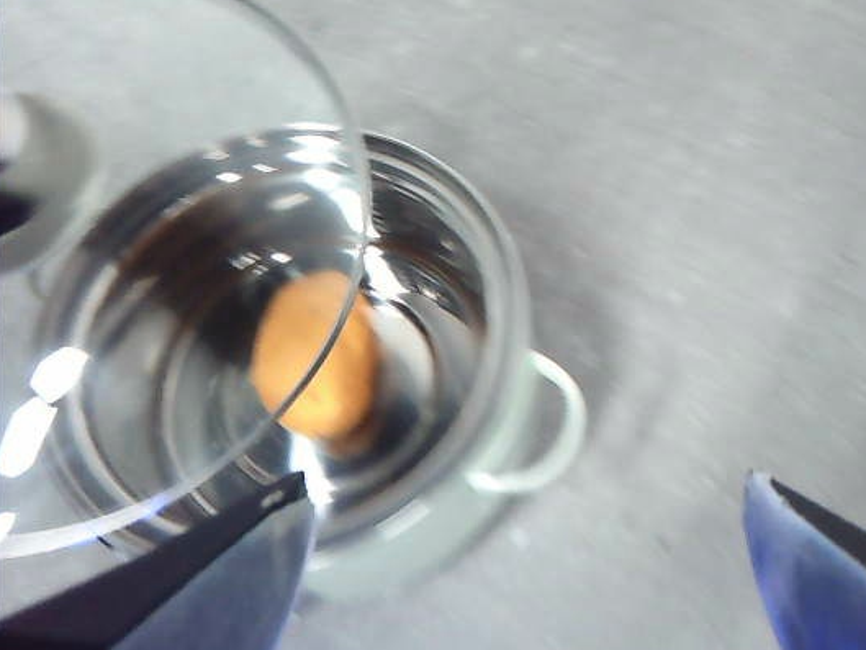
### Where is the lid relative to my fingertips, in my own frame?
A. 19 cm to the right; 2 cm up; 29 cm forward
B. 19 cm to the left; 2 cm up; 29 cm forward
B

